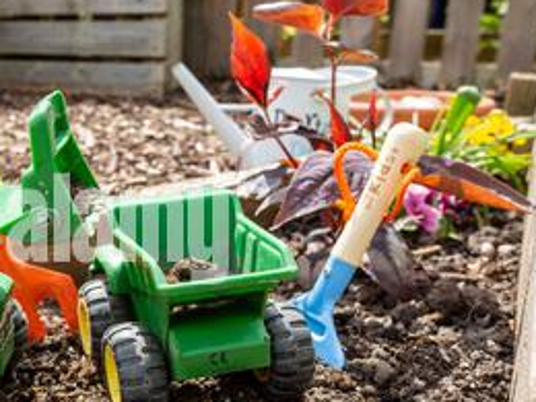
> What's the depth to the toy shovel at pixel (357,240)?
71.8 cm.
